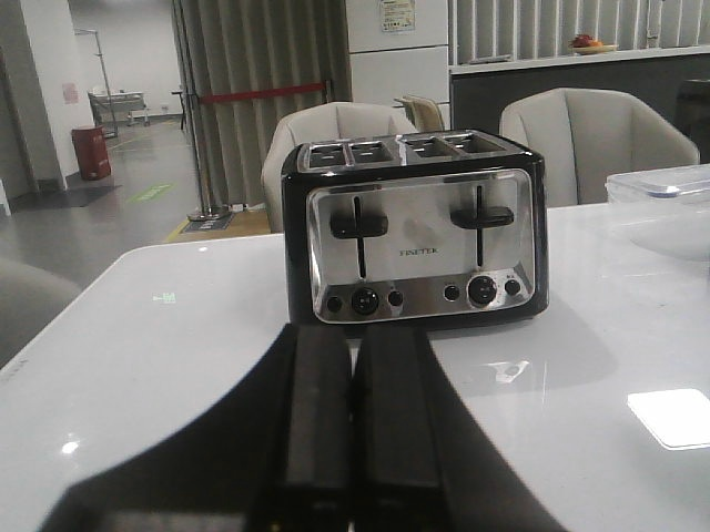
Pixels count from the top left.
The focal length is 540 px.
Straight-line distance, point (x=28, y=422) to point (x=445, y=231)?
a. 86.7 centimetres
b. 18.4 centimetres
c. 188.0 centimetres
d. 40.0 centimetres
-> d.
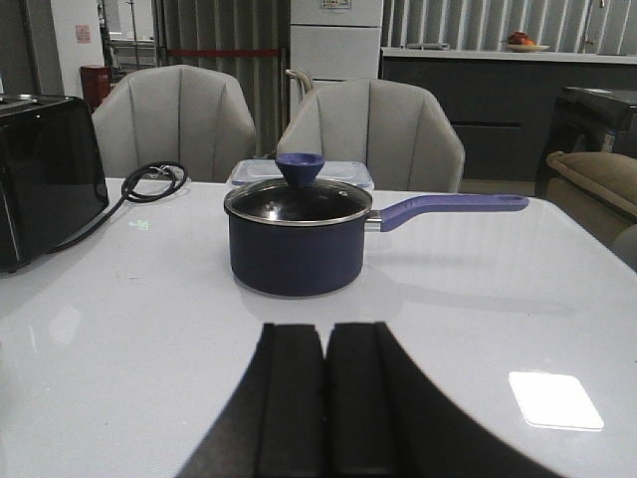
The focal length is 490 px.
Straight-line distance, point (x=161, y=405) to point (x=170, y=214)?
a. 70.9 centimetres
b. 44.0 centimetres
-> b.
